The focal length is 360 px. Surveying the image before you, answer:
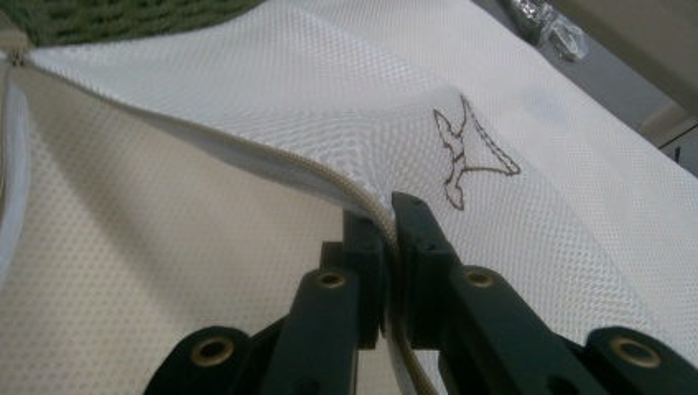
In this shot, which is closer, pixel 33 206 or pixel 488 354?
pixel 488 354

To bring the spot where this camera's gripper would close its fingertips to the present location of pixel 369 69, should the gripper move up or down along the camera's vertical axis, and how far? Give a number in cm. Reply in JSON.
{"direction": "up", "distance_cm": 9.5}

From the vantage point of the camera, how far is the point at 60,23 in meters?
0.187

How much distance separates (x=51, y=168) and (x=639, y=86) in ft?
9.515

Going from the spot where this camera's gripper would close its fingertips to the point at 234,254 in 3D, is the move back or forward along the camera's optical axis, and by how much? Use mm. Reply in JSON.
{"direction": "forward", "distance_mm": 65}

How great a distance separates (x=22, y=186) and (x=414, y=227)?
0.177m

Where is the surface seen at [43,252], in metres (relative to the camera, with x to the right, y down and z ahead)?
(-0.130, 0.024, 0.152)

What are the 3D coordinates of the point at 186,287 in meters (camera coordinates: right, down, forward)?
(-0.074, 0.041, 0.163)

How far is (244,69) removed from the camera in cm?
23.1

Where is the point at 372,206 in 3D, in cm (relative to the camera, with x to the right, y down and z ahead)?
(0.6, 0.2, 9.3)

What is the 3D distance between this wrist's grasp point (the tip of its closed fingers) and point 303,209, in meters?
0.093

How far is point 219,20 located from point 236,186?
0.131 m

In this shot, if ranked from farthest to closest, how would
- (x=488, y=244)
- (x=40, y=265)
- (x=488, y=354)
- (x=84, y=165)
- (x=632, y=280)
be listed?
(x=632, y=280), (x=488, y=244), (x=84, y=165), (x=40, y=265), (x=488, y=354)

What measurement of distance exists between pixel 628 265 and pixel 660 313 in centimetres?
3.5

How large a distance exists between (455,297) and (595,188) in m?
0.287

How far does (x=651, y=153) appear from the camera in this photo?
323 millimetres

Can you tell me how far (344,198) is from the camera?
9.9 cm

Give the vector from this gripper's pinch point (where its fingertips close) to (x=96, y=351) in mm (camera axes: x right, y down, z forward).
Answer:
(-109, 55, 28)

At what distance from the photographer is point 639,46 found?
1.334m

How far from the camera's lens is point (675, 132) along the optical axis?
4.903 ft

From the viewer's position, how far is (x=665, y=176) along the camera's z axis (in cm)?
31.0

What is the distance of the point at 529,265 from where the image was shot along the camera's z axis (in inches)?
8.31

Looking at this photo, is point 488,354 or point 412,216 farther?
point 412,216

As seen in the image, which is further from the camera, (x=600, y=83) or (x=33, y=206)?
(x=600, y=83)

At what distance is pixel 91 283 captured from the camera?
15.2 centimetres

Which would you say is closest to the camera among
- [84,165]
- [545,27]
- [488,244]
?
[84,165]

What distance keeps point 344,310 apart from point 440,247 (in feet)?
0.089
